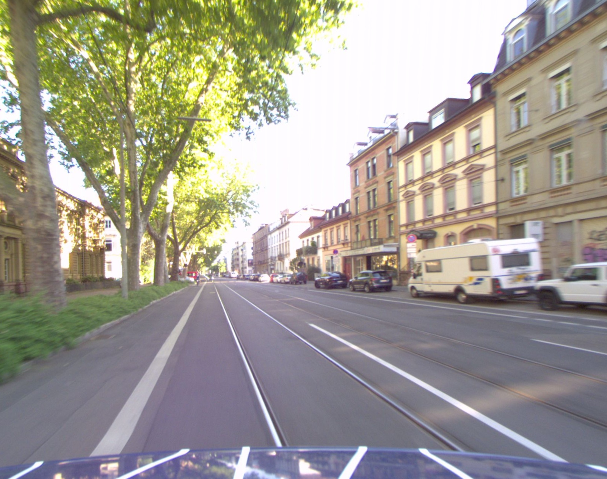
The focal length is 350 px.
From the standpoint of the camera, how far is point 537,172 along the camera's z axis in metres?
21.7

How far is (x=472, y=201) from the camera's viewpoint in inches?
1034

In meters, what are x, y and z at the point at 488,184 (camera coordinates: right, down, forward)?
(11.47, -3.35, 24.96)

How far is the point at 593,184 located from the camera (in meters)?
19.0

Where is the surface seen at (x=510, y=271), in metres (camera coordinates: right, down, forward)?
(8.25, 1.44, 15.76)

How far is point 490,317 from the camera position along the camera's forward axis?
12.9 m

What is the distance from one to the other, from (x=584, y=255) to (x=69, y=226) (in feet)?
136

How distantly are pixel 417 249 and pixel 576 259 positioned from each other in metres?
8.57

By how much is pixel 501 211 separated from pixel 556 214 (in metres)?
3.42

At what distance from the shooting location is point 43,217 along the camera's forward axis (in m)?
7.60

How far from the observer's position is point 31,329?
568 centimetres

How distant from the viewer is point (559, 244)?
20.5 meters

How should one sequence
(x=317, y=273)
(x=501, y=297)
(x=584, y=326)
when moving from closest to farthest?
(x=584, y=326), (x=501, y=297), (x=317, y=273)

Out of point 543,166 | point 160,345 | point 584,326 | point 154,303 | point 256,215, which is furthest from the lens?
point 256,215

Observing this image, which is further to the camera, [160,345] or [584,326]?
[584,326]

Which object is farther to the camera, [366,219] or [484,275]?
[366,219]

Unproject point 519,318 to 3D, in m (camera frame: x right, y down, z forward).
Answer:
(7.20, 2.78, 13.00)

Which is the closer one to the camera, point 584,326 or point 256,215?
point 584,326

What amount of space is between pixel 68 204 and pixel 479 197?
3719 centimetres

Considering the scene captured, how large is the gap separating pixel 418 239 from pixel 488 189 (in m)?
7.19

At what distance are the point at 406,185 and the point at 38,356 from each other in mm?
31838

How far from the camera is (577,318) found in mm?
12921

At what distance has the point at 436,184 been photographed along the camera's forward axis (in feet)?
97.6
